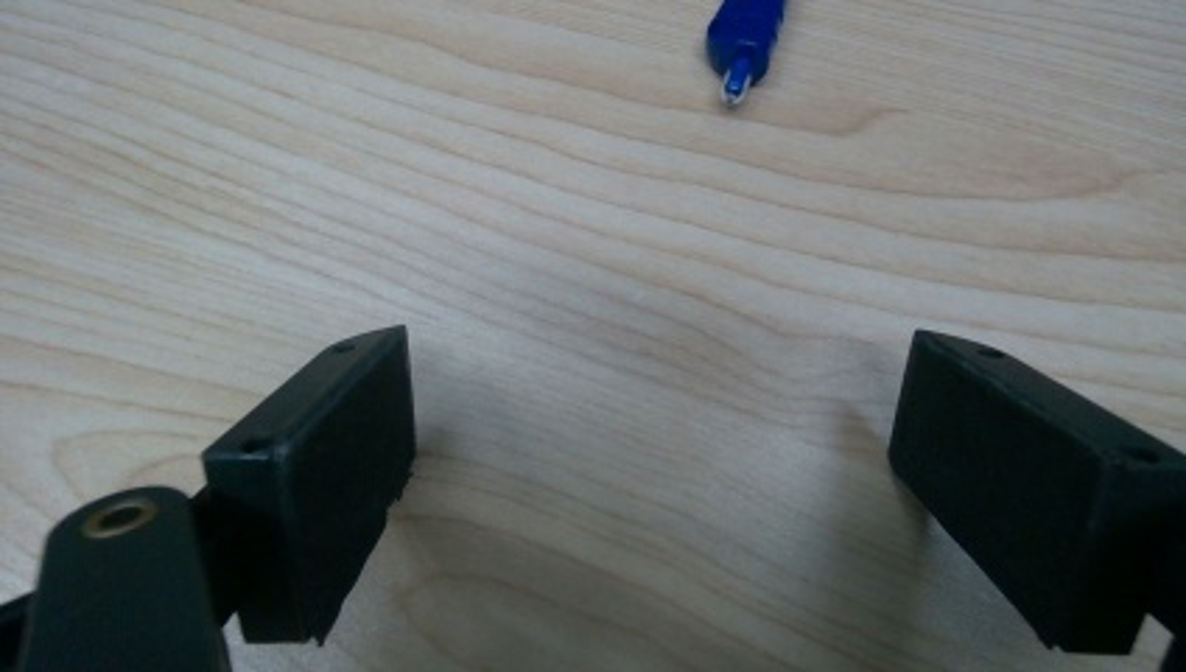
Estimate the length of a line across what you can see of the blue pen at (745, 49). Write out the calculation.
Physical size ≈ 1.4 cm
Endpoints: (708, 39), (767, 56)
Apparent size = √((767 − 708)² + (56 − 39)²) = 61 px
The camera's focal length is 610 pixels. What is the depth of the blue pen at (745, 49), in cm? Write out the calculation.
Depth = focal length × physical size / apparent size = 610 × 1.4 / 61 = 14.0 cm
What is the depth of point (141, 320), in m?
0.116
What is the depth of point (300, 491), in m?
0.062
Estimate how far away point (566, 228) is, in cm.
12.4
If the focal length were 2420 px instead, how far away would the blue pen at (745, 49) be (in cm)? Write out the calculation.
Depth = focal length × physical size / apparent size = 2420 × 1.4 / 61 = 55.5 cm
